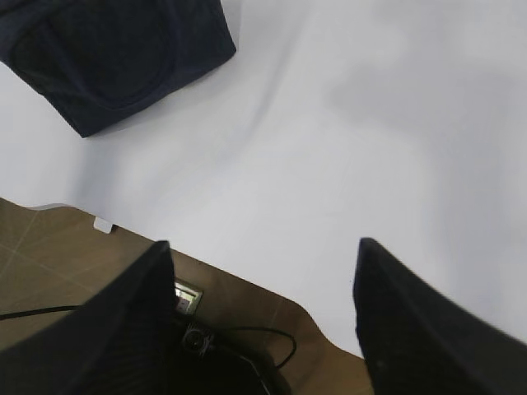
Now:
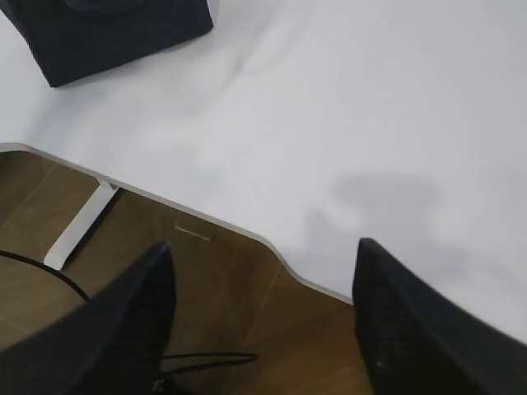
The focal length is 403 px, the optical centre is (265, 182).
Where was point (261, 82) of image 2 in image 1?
[289, 122]
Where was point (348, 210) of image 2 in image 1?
hidden
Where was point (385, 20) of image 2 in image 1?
[427, 28]
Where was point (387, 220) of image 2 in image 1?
hidden
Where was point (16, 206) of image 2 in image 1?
hidden
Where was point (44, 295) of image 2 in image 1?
[102, 249]
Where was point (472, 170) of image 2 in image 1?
[506, 228]
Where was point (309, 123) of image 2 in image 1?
[340, 173]
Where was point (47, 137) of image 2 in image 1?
[88, 195]
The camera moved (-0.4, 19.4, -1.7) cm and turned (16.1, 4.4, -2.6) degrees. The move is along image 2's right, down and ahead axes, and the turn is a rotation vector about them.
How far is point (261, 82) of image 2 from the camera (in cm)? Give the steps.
Same point in image 1: (289, 122)
Lens distortion: small
Corrected for the turn = (289, 122) rotated by (-16.1, -4.4, 2.6) degrees = (258, 236)
Shift in y = 236 - 82 = 154 px
Pixels from centre = 236 - 182 = 54 px
Depth = (focal length · move down - pixels from centre · move ahead) / shift = (403 · 19.4 - 54 · (-1.7)) / 154 = (7818.2 - (-91.8)) / 154 = 7910 / 154 = 51.4 cm
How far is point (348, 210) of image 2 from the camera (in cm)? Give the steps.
Same point in image 1: hidden, so can't triangulate
Estimated depth ≈ 41.9 cm
